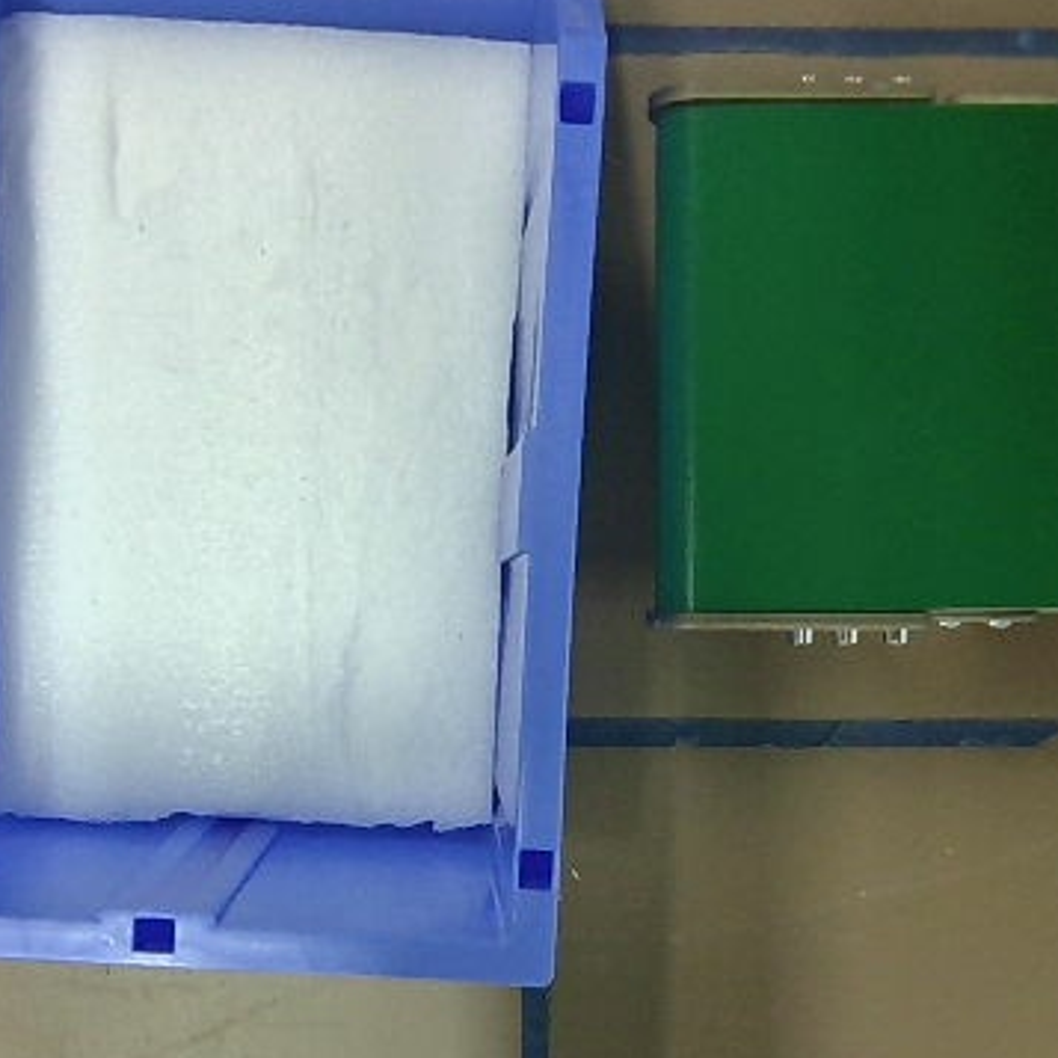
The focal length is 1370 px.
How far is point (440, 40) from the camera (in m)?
0.441
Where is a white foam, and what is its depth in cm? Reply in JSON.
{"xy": [256, 226], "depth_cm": 44.1}
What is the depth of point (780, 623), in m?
0.407
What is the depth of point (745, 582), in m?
0.407
